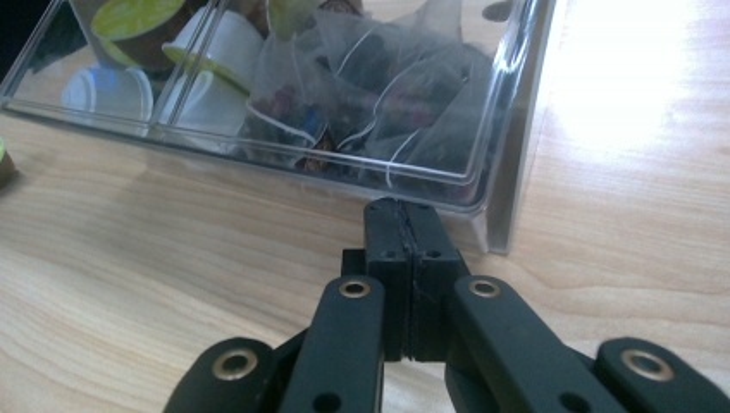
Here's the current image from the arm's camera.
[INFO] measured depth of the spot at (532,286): 6.4 in
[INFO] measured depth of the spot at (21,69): 8.1 in
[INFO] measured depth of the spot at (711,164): 7.5 in
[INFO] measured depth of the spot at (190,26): 7.4 in
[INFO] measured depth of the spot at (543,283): 6.4 in
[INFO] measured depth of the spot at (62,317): 7.8 in
